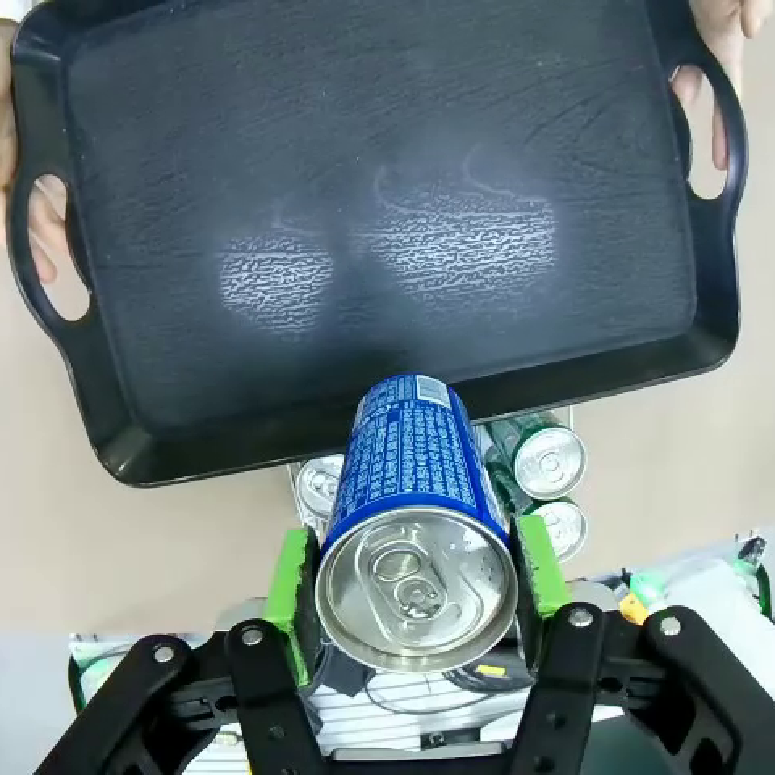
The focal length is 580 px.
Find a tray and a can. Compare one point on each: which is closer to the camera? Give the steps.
Tray: at (333, 194), depth: about 30.2 cm
Can: at (415, 590), depth: about 12.8 cm
Compare the depths: 12.8 < 30.2
Closer: can
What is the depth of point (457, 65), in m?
0.28
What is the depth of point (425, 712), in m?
0.80
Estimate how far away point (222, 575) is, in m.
0.56
